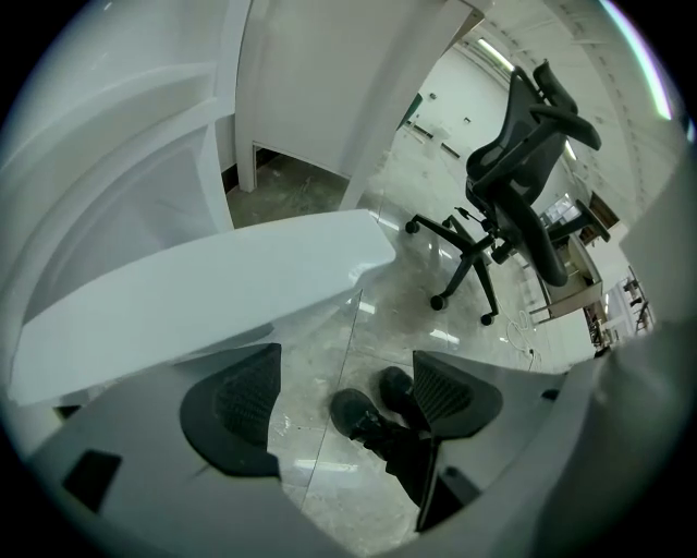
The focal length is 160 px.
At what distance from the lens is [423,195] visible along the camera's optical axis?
1105mm

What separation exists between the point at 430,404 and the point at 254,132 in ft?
2.273

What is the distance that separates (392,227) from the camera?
75.7 centimetres

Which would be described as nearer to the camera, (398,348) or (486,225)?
(398,348)

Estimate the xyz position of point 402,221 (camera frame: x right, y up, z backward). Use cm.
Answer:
(27.8, 27.6, -81.2)

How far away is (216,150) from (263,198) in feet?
1.526

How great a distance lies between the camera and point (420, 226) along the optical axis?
2.833 ft

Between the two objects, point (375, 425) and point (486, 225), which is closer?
point (375, 425)

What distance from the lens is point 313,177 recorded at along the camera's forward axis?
28.47 inches

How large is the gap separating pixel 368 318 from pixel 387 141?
501 millimetres

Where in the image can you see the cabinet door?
[218,289]

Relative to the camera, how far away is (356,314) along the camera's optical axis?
0.494 meters

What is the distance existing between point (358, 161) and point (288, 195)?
1.126 feet

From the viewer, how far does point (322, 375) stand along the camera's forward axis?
0.382 meters

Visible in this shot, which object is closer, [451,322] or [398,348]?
[398,348]

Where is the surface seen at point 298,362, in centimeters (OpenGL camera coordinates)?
(-12.6, -22.1, -37.7)

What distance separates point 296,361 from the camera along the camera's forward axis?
0.376 metres

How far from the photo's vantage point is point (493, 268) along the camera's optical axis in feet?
3.516
